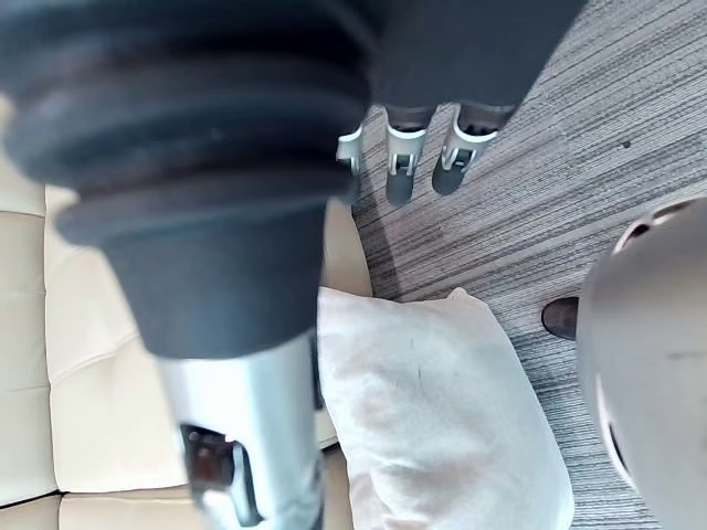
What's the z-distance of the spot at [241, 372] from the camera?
approximately 6.3cm
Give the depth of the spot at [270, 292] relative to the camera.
approximately 6.1cm
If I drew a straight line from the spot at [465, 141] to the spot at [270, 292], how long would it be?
approximately 11.2cm
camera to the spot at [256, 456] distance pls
approximately 6.4cm
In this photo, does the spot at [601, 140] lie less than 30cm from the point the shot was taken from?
no
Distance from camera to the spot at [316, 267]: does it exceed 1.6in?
yes
